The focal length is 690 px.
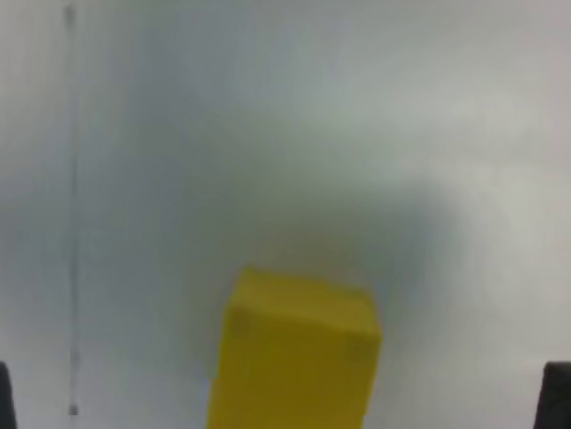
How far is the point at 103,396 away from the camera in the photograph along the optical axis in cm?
22.4

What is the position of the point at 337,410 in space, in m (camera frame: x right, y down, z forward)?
(0.013, 0.051, 0.184)

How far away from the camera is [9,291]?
0.218 metres

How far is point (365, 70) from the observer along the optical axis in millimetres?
200

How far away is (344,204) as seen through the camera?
0.208 meters

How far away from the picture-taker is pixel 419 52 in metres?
0.201

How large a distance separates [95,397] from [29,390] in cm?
2.2

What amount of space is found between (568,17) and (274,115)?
8.7 cm

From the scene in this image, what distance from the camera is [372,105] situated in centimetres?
20.3

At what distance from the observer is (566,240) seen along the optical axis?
21.1 cm

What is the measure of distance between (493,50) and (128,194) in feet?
0.375

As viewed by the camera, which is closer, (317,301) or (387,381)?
(317,301)

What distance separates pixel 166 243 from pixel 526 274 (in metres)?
0.109

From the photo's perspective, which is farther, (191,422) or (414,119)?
(191,422)

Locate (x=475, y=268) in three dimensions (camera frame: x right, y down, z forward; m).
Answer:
(0.057, 0.016, 0.211)

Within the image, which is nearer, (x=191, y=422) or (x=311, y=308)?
(x=311, y=308)

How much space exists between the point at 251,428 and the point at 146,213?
0.071 m

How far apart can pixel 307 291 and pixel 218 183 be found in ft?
0.136

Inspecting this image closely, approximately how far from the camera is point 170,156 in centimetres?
20.6

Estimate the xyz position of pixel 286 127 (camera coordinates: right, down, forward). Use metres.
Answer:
(0.000, -0.025, 0.203)

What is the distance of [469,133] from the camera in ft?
0.676
